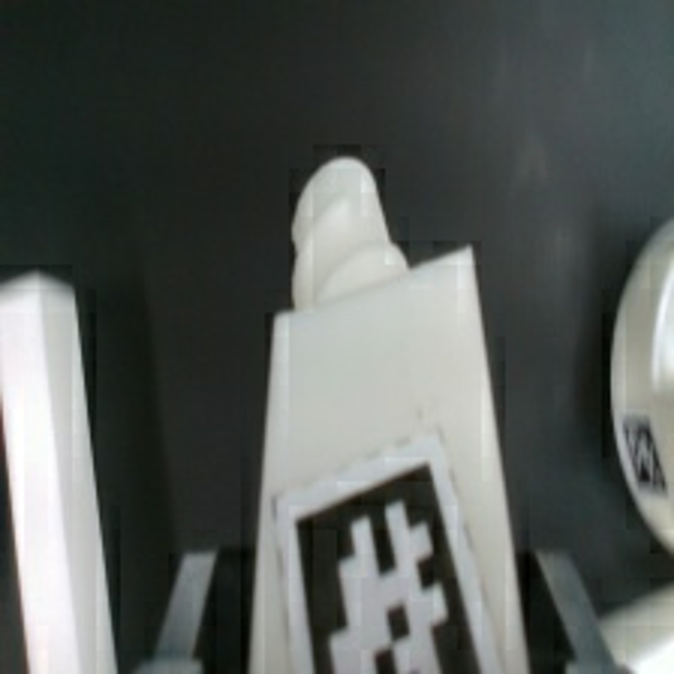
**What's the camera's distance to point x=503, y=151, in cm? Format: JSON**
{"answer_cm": 24.5}

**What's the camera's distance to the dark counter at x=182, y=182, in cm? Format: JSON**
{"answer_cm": 23.8}

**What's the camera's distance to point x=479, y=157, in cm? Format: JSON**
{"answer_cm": 24.5}

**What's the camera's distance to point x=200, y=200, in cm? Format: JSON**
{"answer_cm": 23.8}

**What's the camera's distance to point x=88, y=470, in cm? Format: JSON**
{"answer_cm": 21.4}

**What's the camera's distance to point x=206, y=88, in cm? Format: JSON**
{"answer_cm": 24.2}

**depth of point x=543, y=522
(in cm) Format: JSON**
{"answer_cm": 23.2}

